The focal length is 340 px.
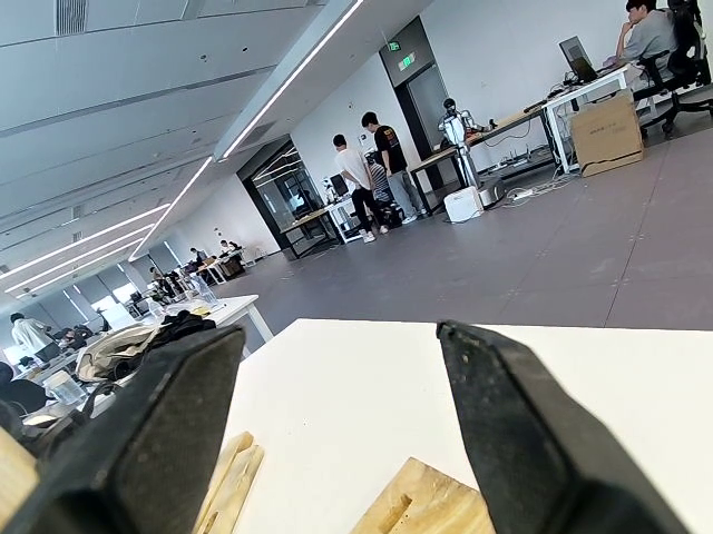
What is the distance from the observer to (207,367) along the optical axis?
0.077 meters

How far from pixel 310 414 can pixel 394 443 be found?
176mm

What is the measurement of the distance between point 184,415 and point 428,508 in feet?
0.845

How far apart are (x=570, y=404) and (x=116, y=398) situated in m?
0.082

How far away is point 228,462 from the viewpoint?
0.464 metres

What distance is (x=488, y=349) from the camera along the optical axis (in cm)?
7.3

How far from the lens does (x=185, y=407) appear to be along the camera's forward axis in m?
0.068

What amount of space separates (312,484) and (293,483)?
31mm

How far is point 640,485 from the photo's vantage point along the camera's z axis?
0.154 ft

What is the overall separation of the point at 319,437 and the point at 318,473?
58 mm

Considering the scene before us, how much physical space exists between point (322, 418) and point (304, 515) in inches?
5.61

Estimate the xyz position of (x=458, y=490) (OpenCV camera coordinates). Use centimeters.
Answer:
(8.5, 15.0, 26.5)

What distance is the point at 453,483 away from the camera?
0.270 m

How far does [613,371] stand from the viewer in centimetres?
31.1

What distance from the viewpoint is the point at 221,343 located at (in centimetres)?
8.4

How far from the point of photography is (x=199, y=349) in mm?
75

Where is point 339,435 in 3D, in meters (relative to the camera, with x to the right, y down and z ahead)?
(-0.014, 0.176, 0.434)

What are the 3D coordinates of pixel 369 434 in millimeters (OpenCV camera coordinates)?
(23, 165, 408)
